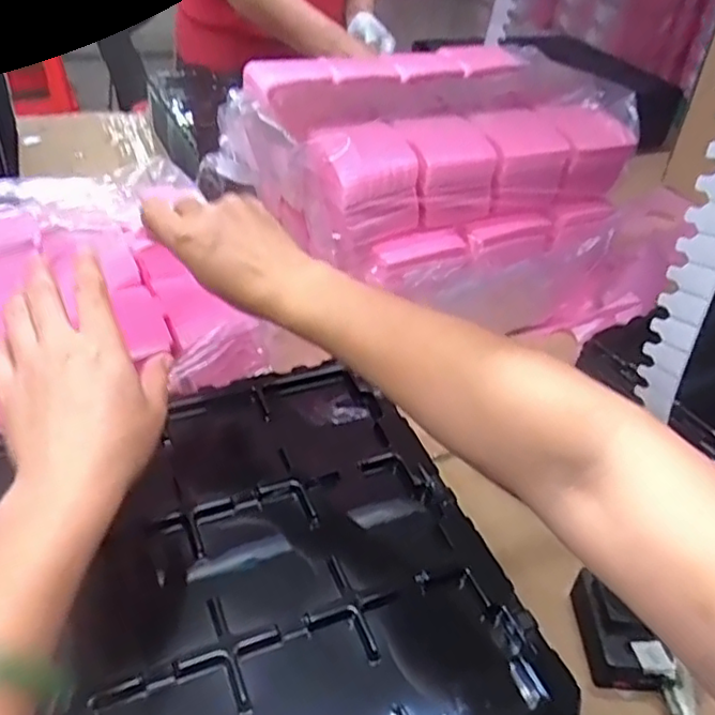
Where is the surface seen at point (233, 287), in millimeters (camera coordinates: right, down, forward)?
(-85, -48, 468)

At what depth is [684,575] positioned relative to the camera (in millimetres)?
278

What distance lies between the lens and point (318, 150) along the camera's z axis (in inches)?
22.90

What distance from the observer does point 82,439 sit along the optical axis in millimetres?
342

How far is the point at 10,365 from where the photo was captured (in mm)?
390

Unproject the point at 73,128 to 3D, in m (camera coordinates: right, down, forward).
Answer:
(-0.430, -0.346, 1.036)

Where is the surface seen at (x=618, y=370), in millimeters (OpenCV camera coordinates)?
(215, 11, 565)

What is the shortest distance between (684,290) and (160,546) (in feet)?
1.46

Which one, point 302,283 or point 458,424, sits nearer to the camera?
point 458,424

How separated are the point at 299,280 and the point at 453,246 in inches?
9.19

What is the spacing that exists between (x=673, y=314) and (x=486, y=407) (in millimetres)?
161

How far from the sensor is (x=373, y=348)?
0.43 m

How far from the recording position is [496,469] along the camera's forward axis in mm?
377

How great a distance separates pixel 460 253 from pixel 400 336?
26.2 centimetres

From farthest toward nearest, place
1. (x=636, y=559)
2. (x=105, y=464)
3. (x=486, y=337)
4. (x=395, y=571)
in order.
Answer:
1. (x=395, y=571)
2. (x=486, y=337)
3. (x=105, y=464)
4. (x=636, y=559)

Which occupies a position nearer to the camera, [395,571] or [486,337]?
[486,337]

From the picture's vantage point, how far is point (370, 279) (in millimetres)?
609

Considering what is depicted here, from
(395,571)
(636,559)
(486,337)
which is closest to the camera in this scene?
(636,559)

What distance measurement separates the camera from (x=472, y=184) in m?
0.63

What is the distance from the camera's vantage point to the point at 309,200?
2.079ft

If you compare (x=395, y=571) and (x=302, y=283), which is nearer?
(x=302, y=283)

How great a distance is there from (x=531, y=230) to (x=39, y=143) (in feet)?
2.39

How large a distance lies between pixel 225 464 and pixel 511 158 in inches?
15.65
